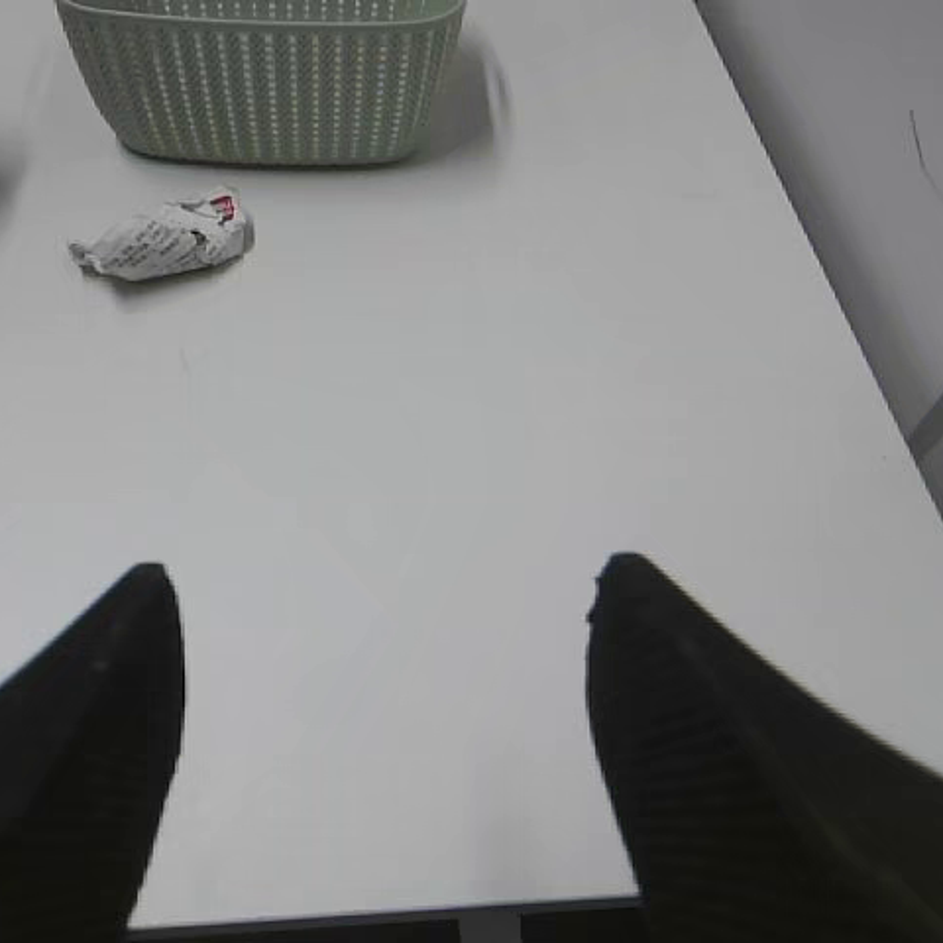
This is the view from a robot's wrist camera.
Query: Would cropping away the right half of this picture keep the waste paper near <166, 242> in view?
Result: Yes.
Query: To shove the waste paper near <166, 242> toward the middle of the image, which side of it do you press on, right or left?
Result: Left.
